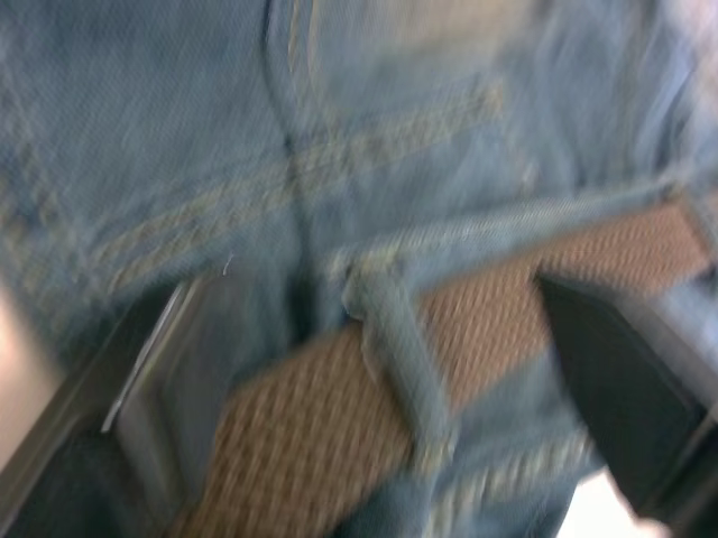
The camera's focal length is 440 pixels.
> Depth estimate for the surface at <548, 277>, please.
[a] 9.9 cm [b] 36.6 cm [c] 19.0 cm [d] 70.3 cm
[a] 9.9 cm
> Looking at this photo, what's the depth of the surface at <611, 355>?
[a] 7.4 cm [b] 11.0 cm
[a] 7.4 cm
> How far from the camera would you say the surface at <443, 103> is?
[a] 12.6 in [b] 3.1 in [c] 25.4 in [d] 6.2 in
[d] 6.2 in
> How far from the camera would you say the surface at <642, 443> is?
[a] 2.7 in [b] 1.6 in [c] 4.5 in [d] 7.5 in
[a] 2.7 in
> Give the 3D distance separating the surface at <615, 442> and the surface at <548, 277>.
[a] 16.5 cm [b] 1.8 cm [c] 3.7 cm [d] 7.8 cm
[c] 3.7 cm
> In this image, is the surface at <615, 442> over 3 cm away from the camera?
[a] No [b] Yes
[b] Yes
